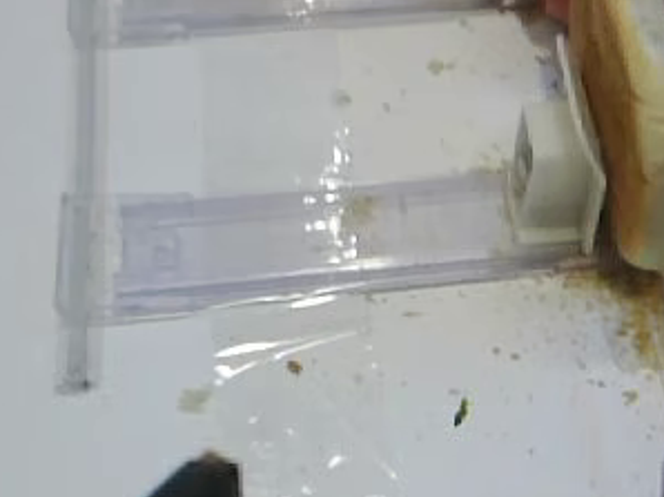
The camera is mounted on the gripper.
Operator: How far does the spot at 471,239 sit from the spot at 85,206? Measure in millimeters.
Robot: Approximately 116 mm.
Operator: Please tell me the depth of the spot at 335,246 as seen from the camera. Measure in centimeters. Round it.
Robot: Approximately 33 cm.
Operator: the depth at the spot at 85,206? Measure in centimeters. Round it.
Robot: Approximately 34 cm.
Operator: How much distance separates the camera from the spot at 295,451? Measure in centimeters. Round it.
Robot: Approximately 29 cm.
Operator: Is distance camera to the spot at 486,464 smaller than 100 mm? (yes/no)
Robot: No.
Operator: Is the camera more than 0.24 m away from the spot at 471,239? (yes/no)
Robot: Yes.
